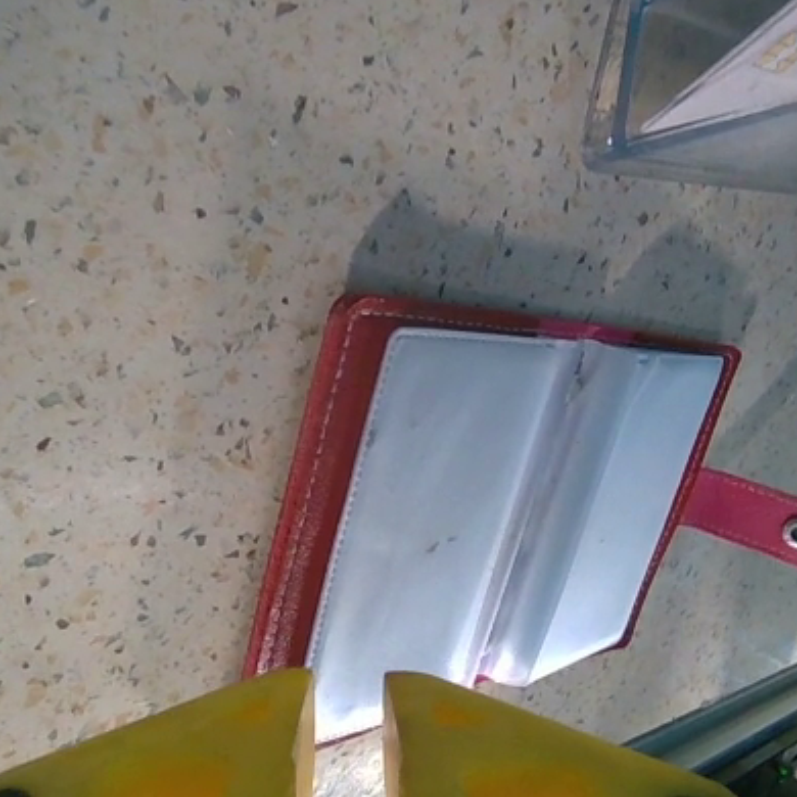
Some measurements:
Q: Along the approach direction, how far must the gripper still advance to reach the red cover near (738, 511)? I need it in cm.
A: 14.9
Q: Along the approach direction, how far must the gripper still advance to reach the wallet near (497, 473)? I need it in cm.
A: 8.6
Q: Left of the end effector or right of it, where's the wallet near (497, 473)?
A: right
Q: How far apart sideways are the gripper tips and the red cover near (738, 511), and in what direction? I need it in cm. Count right as positive.
A: 12.6
